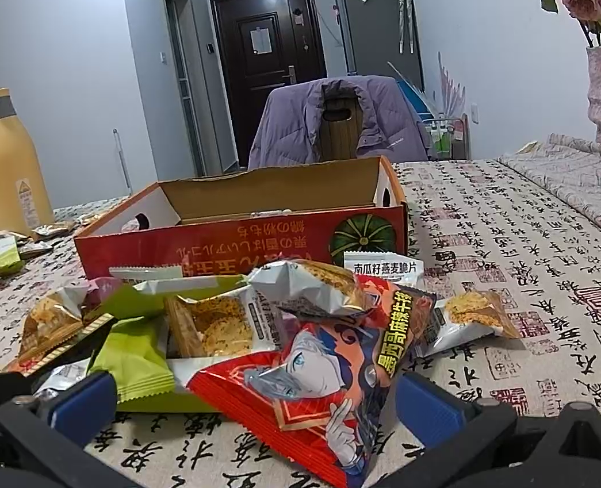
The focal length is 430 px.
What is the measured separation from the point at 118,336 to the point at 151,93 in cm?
305.3

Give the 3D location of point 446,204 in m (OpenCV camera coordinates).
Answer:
(0.200, -0.055, 0.562)

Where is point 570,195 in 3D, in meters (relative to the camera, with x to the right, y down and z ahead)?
(0.375, -0.073, 0.506)

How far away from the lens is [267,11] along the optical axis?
4.38 meters

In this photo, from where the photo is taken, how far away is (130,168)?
2883 mm

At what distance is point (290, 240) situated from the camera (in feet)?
1.21

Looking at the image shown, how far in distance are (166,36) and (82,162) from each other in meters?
1.31

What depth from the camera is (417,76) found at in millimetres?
2955

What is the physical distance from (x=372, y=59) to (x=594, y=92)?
2577mm

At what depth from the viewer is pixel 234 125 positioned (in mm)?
4896

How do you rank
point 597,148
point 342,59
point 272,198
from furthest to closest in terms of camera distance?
point 342,59, point 597,148, point 272,198

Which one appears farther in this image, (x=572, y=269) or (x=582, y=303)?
(x=572, y=269)

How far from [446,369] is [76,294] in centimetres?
28.0

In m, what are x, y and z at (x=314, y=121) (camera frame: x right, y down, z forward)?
(0.048, -0.388, 1.323)

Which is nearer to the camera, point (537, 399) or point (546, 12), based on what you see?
point (537, 399)

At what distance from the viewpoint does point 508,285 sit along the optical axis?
34.3 centimetres

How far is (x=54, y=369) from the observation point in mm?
246

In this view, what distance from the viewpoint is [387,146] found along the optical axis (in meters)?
1.31

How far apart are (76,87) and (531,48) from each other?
9.348ft

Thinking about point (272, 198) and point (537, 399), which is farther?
point (272, 198)

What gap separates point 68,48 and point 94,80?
0.35 metres

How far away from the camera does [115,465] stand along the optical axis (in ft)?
0.67

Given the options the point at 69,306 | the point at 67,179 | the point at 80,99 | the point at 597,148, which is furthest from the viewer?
the point at 67,179
